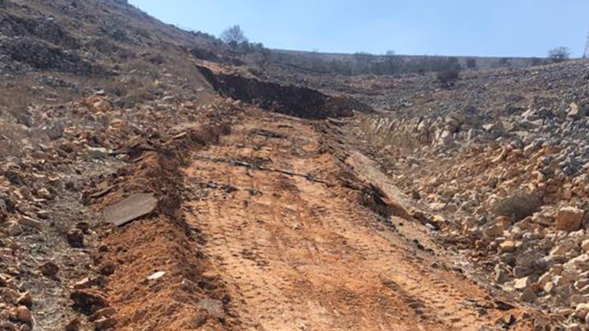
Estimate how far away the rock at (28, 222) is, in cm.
748.0
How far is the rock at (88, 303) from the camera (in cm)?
604.7
